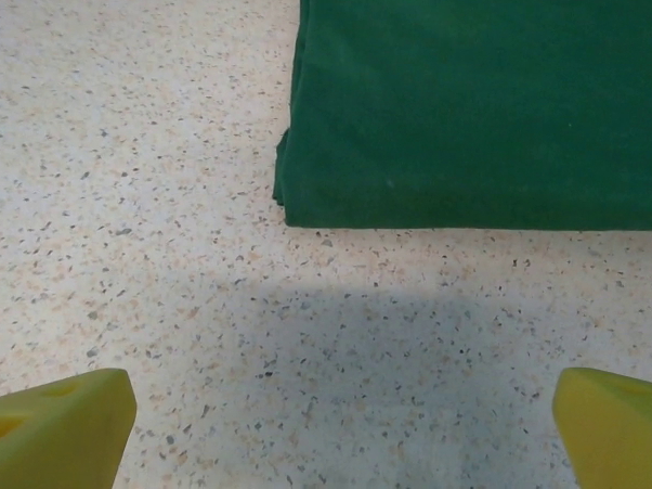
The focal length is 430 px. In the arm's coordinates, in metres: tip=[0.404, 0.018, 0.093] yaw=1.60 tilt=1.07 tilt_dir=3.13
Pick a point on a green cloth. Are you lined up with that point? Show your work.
Green cloth: pixel (460, 99)
Going straight down, the gripper lands at: (326, 449)
Error right in the picture ≈ 0.067 m
Error up in the picture ≈ 0.162 m
Picture right, in the arm's axes = (cos(yaw), sin(yaw)) = (cos(1.60), sin(1.60)) = (-0.029, 1.000)
Picture up, in the arm's axes = (-sin(yaw), cos(yaw)) = (-1.000, -0.029)
Move = error right * picture right + error up * picture up = 0.067 * (-0.029, 1.000) + 0.162 * (-1.000, -0.029) = (-0.164, 0.062) m
New position = tip + move = (0.404, 0.018) + (-0.164, 0.062) = (0.240, 0.080) m
Length of the move = sqrt((-0.164)^2 + 0.062^2) = 0.175 m
Lined up (within 0.02 m)? 0.175 >= 0.02, so no
